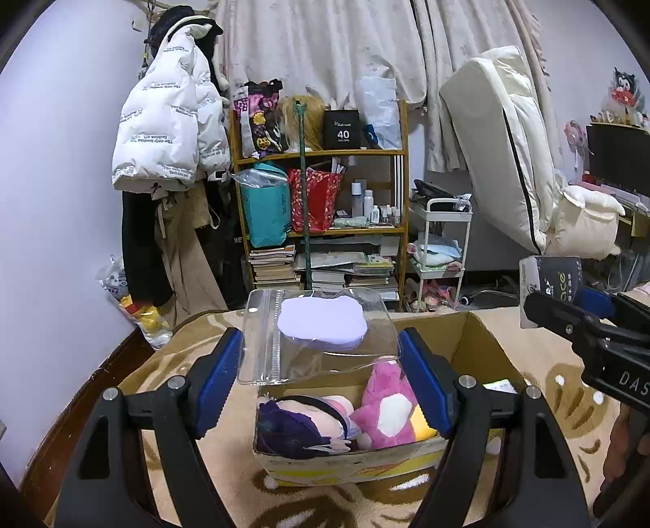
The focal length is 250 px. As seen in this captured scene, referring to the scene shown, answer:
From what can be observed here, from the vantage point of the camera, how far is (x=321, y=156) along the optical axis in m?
0.931

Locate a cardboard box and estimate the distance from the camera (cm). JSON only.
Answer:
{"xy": [475, 337], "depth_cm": 25.3}

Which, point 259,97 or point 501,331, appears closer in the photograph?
point 501,331

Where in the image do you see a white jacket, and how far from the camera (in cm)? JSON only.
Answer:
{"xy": [170, 118], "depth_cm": 55.7}

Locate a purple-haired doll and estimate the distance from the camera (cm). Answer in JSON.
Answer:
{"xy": [300, 426], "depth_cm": 13.4}

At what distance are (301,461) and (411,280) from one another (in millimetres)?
1107

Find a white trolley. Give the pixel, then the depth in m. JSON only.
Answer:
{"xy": [442, 243], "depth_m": 0.984}

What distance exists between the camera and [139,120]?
49.6cm

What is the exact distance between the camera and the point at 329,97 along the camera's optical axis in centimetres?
94.8

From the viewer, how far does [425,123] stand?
3.432ft

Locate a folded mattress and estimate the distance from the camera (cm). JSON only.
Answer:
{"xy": [504, 142], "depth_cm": 57.1}

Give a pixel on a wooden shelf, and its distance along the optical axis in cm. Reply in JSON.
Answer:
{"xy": [339, 231], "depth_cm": 101.2}

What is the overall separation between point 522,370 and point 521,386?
18.6cm

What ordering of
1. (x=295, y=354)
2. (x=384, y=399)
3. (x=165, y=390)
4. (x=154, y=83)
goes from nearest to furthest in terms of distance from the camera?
(x=165, y=390) → (x=295, y=354) → (x=384, y=399) → (x=154, y=83)

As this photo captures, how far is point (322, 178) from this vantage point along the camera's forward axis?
36.42 inches

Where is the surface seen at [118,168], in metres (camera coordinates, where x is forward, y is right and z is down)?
(0.484, -0.561, -0.268)

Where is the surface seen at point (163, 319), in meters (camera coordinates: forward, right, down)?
(0.899, -0.673, 0.229)

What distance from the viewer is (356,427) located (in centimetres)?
19.1

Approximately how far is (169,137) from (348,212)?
2.661ft

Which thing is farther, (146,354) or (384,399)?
(146,354)

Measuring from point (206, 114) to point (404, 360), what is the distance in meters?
0.926

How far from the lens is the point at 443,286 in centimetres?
126.3

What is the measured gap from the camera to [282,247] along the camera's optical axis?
1030mm
